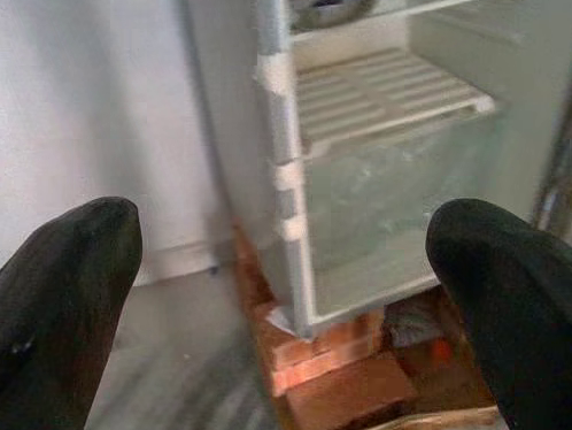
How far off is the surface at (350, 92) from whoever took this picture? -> about 72.7 centimetres
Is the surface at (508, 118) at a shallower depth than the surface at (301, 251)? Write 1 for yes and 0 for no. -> 0
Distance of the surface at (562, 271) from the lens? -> about 7.2 centimetres
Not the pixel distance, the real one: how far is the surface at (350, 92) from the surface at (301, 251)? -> about 28.1 centimetres
